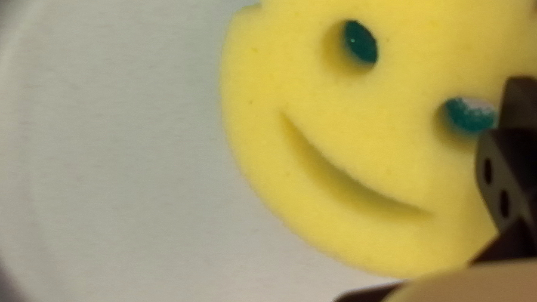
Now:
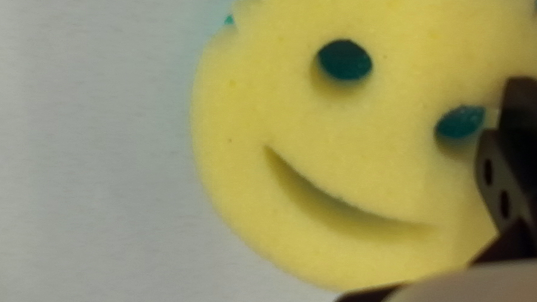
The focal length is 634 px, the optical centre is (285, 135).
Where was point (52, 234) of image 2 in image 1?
[156, 294]
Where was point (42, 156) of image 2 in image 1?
[152, 235]
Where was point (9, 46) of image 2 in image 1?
[132, 154]
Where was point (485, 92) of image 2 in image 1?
moved
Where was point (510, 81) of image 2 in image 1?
on the gripper
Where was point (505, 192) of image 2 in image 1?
on the gripper
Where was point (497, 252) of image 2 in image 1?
on the gripper
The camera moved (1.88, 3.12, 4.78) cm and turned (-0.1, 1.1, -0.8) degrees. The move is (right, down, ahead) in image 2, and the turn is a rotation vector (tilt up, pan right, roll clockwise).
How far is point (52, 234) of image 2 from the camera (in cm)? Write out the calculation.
In image 1: (156, 294)
Lens distortion: small
With the camera's turn undone = (156, 294) rotated by (0.1, -1.1, 0.8) degrees = (141, 292)
Parallax in x = 141 − 52 = 89 px
Pixels from centre = 141 − 285 = -144 px
Depth = (focal length × move right − pixels from centre × move ahead) / parallax = (634 × 1.88 − (-144) × 4.78) / 89 = (1191.92 − (-688.32)) / 89 = 1880.24 / 89 = 21.1 cm
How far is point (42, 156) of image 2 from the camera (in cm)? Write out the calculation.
In image 1: (152, 235)
Lens distortion: small
With the camera's turn undone = (152, 235) rotated by (0.1, -1.1, 0.8) degrees = (138, 232)
Parallax in x = 138 − 42 = 96 px
Pixels from centre = 138 − 285 = -147 px
Depth = (focal length × move right − pixels from centre × move ahead) / parallax = (634 × 1.88 − (-147) × 4.78) / 96 = (1191.92 − (-702.66)) / 96 = 1894.58 / 96 = 19.7 cm
